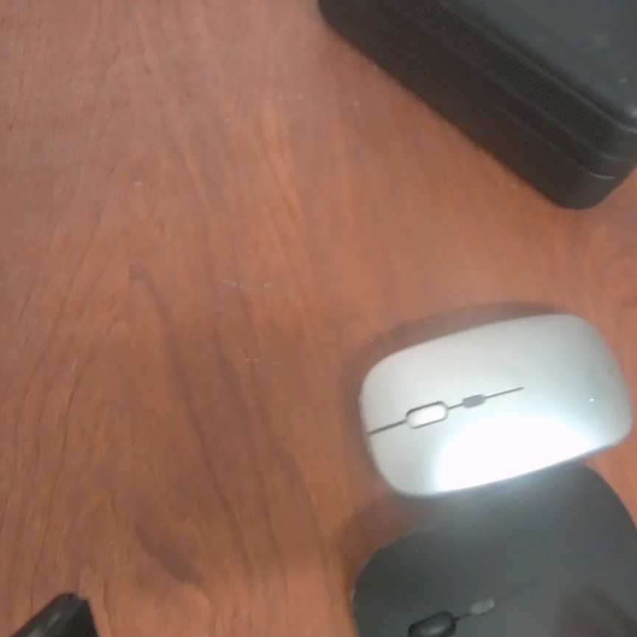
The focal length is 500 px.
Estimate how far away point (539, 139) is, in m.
0.227
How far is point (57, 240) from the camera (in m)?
0.239
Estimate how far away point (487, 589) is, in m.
0.166
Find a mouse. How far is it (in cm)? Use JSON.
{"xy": [506, 399], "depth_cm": 18.9}
